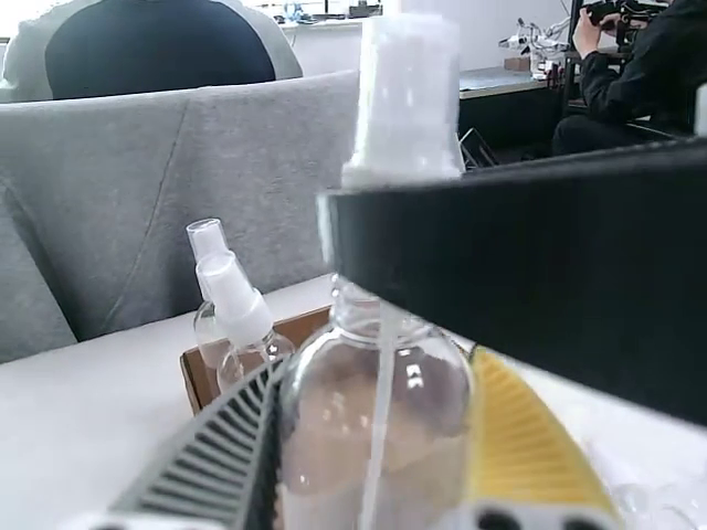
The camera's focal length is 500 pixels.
Can you tell how far the point at column 568, row 109 is from the camera?
Answer:
About 222.2 centimetres
Can you tell how far the point at column 82, row 194 is from the camera?
Answer:
About 43.3 centimetres
Can you tell how far the point at column 30, row 488 is from the camera?
Answer:
About 31.7 centimetres
Can you tell how far the point at column 70, row 458 is from the camera?
Answer:
About 33.2 centimetres
Can you tell how far the point at column 370, row 136 is from the camera?
Answer:
About 8.6 centimetres
Can you tell how far the point at column 604, row 183 is from the camera?
Answer:
About 5.0 centimetres
Depth estimate for the point at column 426, row 314, please.
Answer:
About 7.0 centimetres
